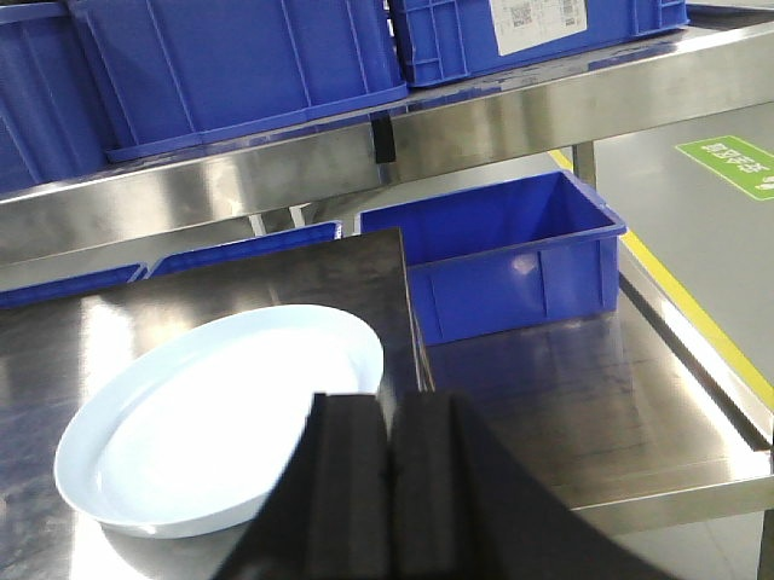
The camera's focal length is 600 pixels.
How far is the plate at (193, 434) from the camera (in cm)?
35.1
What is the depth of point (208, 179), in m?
0.53
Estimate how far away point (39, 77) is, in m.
0.59
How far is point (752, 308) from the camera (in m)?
1.61
